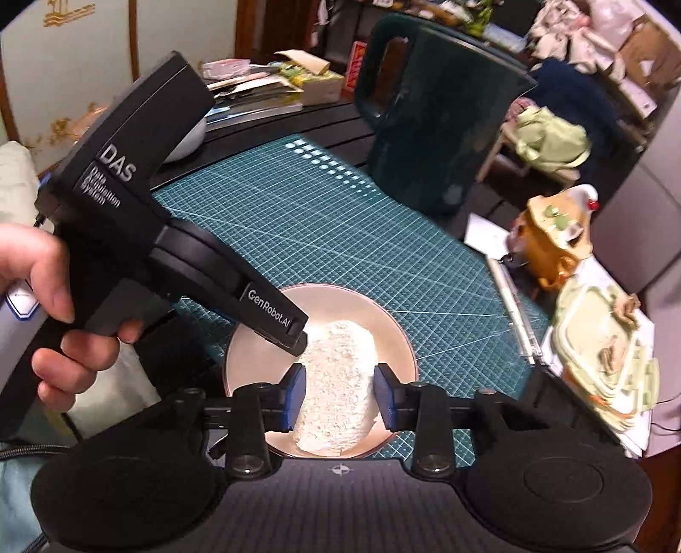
**Is the separation between pixel (123,357) and the camera under 0.11 m? (yes/no)**
no

**Guess how far pixel (522,158) is from the lens.**
about 0.896 m

**does pixel (342,197) sit closer to the lens than pixel (226,38) does
(yes/no)**
yes

**how far apart pixel (342,197) and pixel (398,109)**
about 0.130 m

**Which of the two, pixel (580,359) or pixel (398,109), is further from the camera?**
pixel (398,109)

